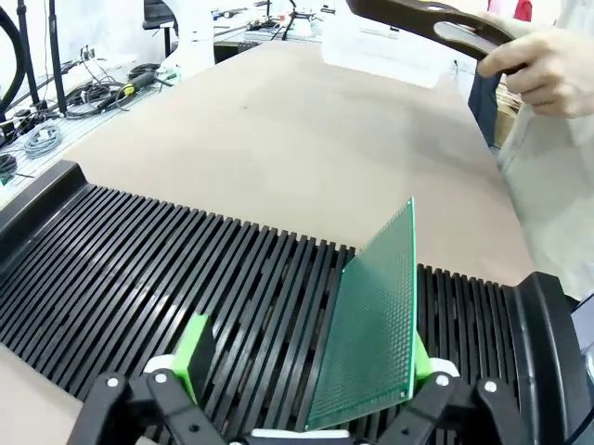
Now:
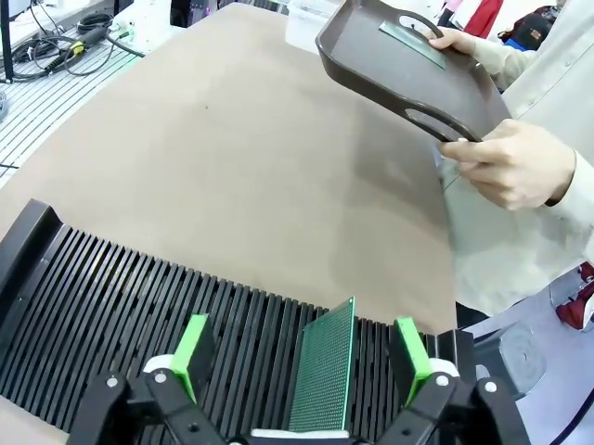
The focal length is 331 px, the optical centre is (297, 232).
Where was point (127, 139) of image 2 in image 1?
[166, 132]
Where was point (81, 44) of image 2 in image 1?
[131, 85]
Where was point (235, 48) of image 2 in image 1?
[274, 69]
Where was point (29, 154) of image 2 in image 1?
hidden
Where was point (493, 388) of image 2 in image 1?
on the gripper
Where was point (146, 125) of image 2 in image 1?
[185, 122]
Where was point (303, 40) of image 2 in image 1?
[338, 58]
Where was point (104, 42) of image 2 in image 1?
[154, 85]
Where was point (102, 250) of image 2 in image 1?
[121, 202]
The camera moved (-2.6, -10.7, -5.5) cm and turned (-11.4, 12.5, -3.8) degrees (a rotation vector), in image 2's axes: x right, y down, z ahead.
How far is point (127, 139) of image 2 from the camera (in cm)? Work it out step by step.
Match in image 1: (166, 132)
Lens distortion: too large to triangulate
Estimated depth: about 39.4 cm
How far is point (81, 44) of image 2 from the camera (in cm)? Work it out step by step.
Match in image 1: (131, 85)
Lens distortion: too large to triangulate
Estimated depth: about 67.4 cm
